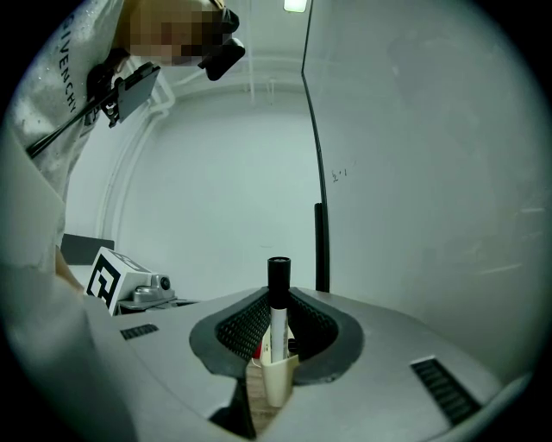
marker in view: yes
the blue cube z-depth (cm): no blue cube visible
